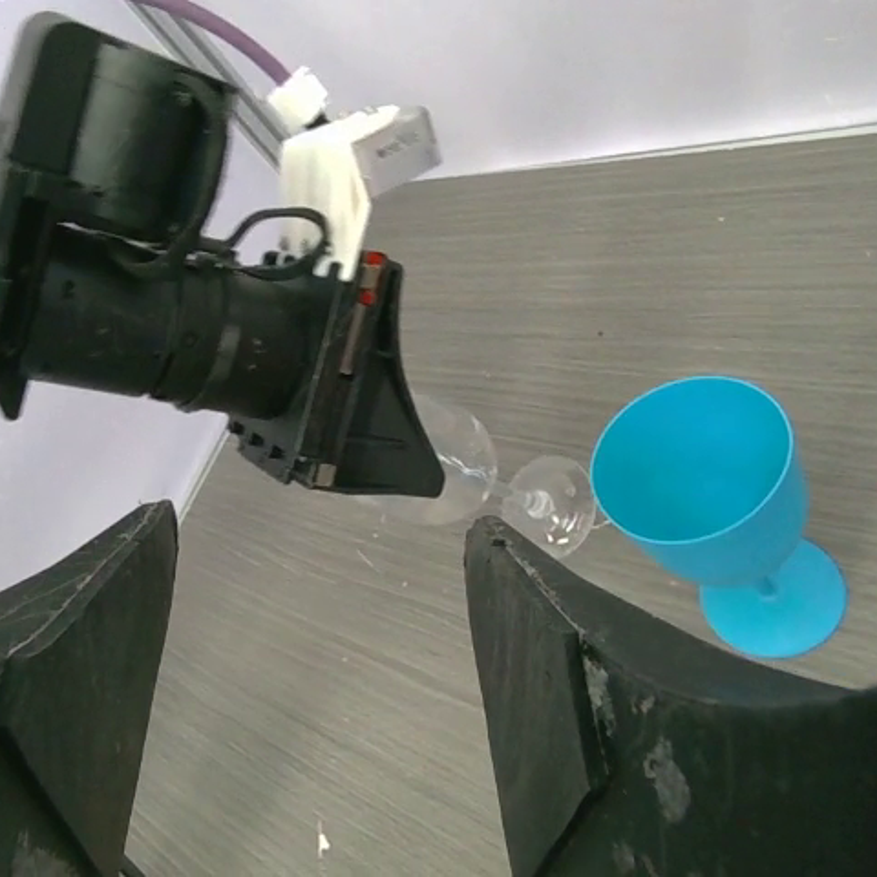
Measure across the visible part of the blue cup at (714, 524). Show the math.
Actual span ≈ 7.2 cm
Endpoints: (642, 549), (807, 494)
Span in pixels = sqrt((807 - 642)^2 + (549 - 494)^2) = 174 px
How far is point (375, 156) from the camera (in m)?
0.305
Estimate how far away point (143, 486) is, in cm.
87.1
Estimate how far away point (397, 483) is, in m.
0.368
